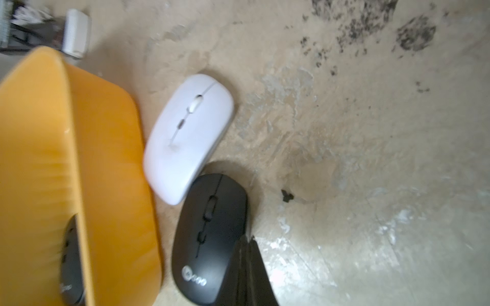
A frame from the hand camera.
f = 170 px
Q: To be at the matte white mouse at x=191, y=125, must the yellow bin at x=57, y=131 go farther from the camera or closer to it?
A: closer
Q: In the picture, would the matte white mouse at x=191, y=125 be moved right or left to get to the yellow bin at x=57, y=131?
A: left
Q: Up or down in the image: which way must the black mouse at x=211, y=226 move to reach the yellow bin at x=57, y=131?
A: up
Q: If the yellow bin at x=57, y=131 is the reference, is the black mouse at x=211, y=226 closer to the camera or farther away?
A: closer
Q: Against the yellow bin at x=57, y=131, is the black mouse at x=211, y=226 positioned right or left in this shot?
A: right
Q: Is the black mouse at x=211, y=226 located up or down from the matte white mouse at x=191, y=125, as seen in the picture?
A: down
